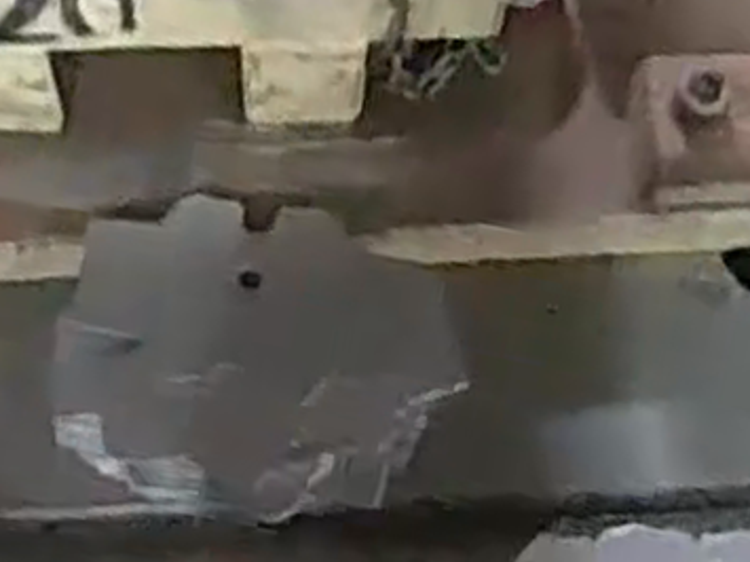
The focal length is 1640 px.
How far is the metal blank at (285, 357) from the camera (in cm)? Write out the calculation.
Endpoints: (49, 383), (470, 383)
Actual span ≈ 13.2 cm
Apparent span = 470 - 49 = 421 px
Depth = focal length × actual span / apparent span = 1640 × 13.2 / 421 = 51.4 cm
